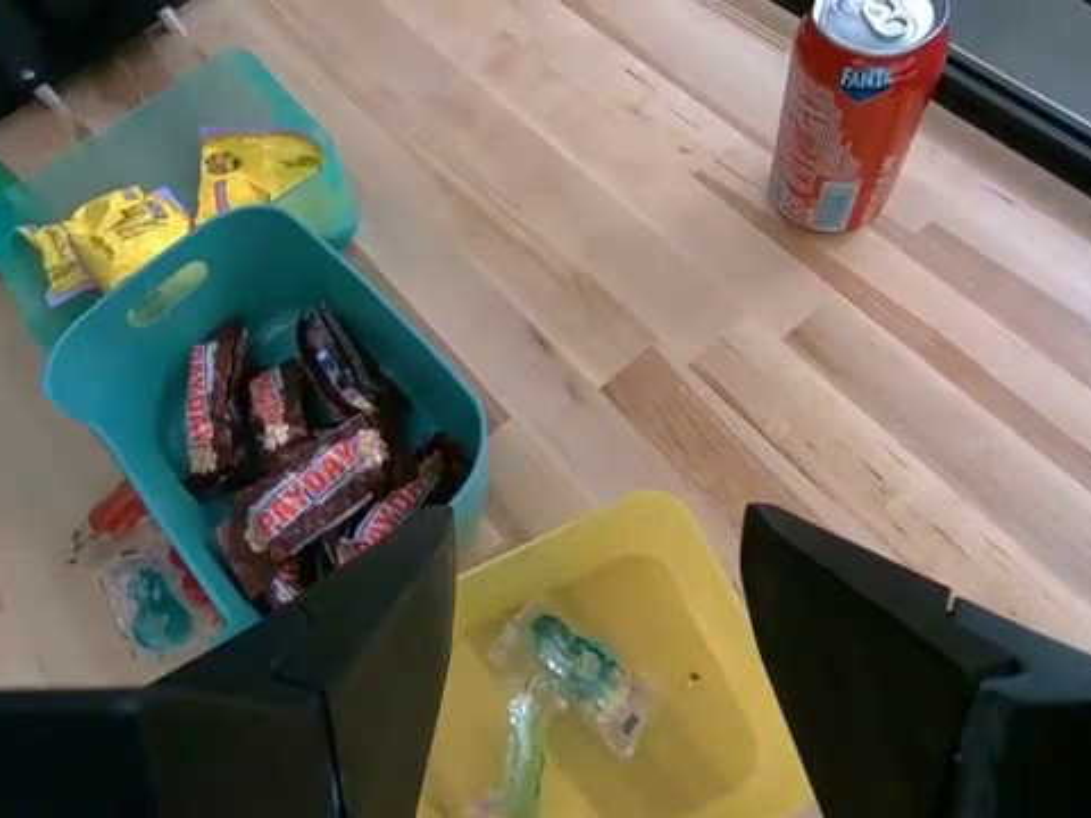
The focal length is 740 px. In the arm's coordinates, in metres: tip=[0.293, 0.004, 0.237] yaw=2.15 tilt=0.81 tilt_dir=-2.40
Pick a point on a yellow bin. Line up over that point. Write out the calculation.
Yellow bin: at (623, 569)
Spot straight below the gripper: (658, 680)
Gap right in the image ≈ -0.013 m
Gap up in the image ≈ 0.051 m
Image right, in the arm's axes = (cos(yaw), sin(yaw)) = (cos(2.15), sin(2.15)) = (-0.547, 0.837)
Image up, in the arm's axes = (-sin(yaw), cos(yaw)) = (-0.837, -0.547)
Move = gap right × image right + gap up × image up = -0.013 × (-0.547, 0.837) + 0.051 × (-0.837, -0.547) = (-0.036, -0.039) m
New position = tip + move = (0.293, 0.004) + (-0.036, -0.039) = (0.257, -0.035) m
Distance to move = √((-0.036)² + (-0.039)²) = 0.053 m
Lined up before moving (within 0.02 m)? 0.053 ≥ 0.02, so no
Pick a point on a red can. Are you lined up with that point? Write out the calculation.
Red can: at (871, 46)
Spot straight below the gripper: (658, 680)
Gap right in the image ≈ 0.108 m
Gap up in the image ≈ 0.240 m
Image right, in the arm's axes = (cos(yaw), sin(yaw)) = (cos(2.15), sin(2.15)) = (-0.547, 0.837)
Image up, in the arm's axes = (-sin(yaw), cos(yaw)) = (-0.837, -0.547)
Move = gap right × image right + gap up × image up = 0.108 × (-0.547, 0.837) + 0.240 × (-0.837, -0.547) = (-0.260, -0.041) m
New position = tip + move = (0.293, 0.004) + (-0.260, -0.041) = (0.033, -0.037) m
Distance to move = √((-0.260)² + (-0.041)²) = 0.263 m
Lined up (within 0.02 m)? 0.263 ≥ 0.02, so no
